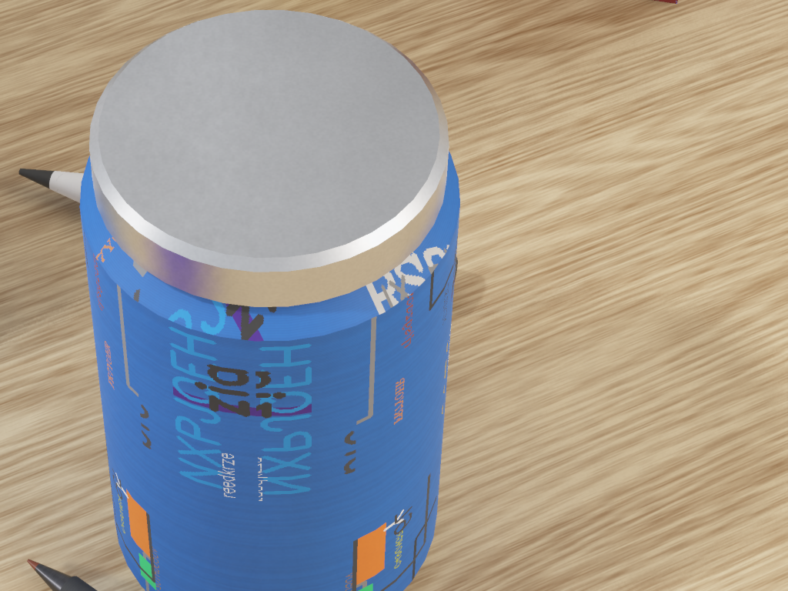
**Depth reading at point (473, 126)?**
Point (473, 126) appears at a camera distance of 692 mm.

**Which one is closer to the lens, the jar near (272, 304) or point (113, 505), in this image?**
Between point (113, 505) and the jar near (272, 304), the nearer to the camera turns out to be the jar near (272, 304).

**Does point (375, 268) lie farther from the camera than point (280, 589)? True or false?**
False.

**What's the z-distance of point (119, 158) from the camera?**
In this image, the depth of point (119, 158) is roughly 485 mm.

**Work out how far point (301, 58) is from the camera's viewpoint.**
The distance from the camera to point (301, 58) comes out to 505 mm.

